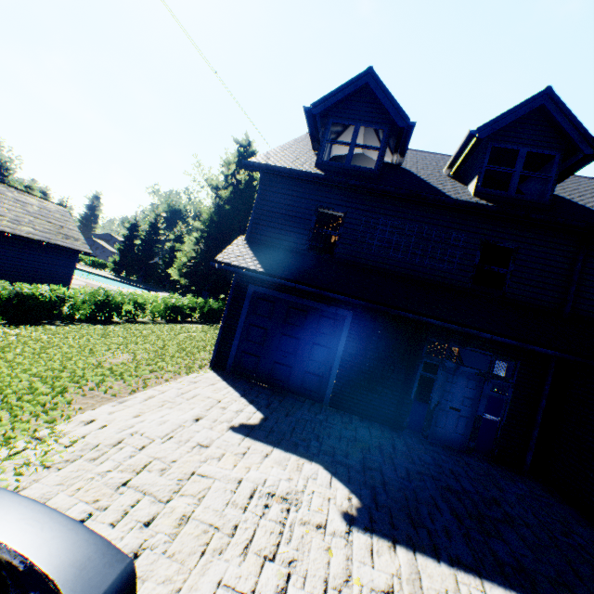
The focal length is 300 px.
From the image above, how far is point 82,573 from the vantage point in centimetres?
183

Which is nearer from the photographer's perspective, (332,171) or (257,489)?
(257,489)

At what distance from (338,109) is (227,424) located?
398 inches

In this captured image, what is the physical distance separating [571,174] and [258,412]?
453 inches

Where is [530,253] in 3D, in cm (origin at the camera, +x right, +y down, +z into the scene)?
(664, -123, 845)

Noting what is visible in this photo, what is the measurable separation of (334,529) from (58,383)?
19.8 ft

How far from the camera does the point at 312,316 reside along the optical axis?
947 centimetres

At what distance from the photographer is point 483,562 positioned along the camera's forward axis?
4.14 m

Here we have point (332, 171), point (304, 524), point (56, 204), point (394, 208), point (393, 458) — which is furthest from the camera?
point (56, 204)

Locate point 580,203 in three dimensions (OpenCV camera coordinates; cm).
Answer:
(904, -297, 947)

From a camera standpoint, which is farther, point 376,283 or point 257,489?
point 376,283

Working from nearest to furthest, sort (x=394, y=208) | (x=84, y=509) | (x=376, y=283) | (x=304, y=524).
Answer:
(x=84, y=509) → (x=304, y=524) → (x=376, y=283) → (x=394, y=208)

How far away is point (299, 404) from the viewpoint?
8625mm

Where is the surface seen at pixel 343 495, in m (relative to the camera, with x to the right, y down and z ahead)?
(0.76, 3.22, 4.82)

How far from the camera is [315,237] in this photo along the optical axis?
19484 millimetres

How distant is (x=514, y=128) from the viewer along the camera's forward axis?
894cm

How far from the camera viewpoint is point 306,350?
371 inches

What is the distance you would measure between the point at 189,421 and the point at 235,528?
2.59 meters

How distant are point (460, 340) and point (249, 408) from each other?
6243 millimetres

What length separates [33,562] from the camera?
181 cm

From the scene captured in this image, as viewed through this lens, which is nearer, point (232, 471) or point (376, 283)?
point (232, 471)

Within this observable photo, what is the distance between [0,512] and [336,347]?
792 centimetres

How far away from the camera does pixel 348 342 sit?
30.1 feet
